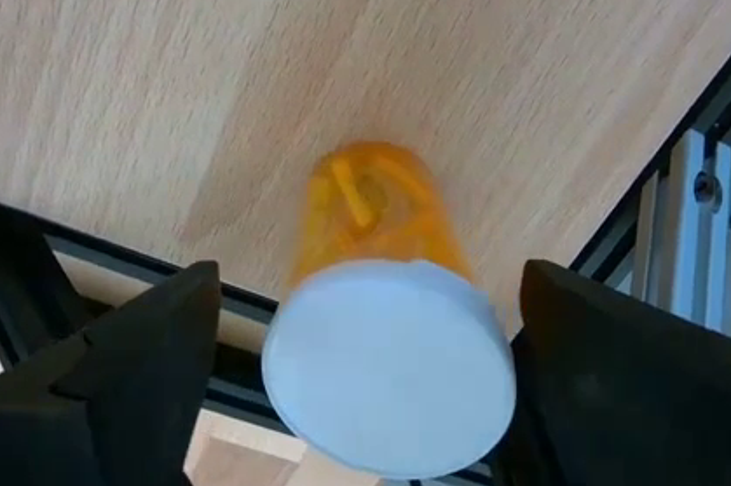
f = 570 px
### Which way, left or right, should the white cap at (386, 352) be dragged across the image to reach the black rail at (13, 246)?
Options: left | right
left

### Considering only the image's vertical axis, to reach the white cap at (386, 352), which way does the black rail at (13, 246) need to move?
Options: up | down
down

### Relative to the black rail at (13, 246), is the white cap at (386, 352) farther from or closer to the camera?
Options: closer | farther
closer

